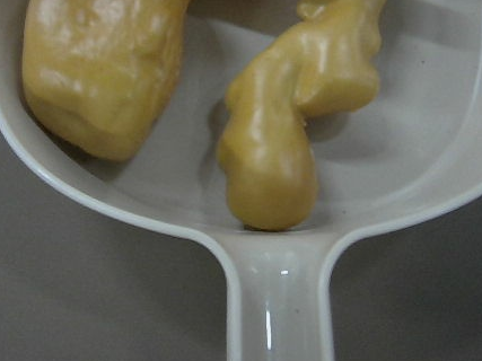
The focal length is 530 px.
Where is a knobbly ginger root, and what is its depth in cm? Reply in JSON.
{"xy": [316, 71], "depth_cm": 20.5}
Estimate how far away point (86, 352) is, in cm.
21.5
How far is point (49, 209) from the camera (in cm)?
22.9
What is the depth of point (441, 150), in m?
0.230
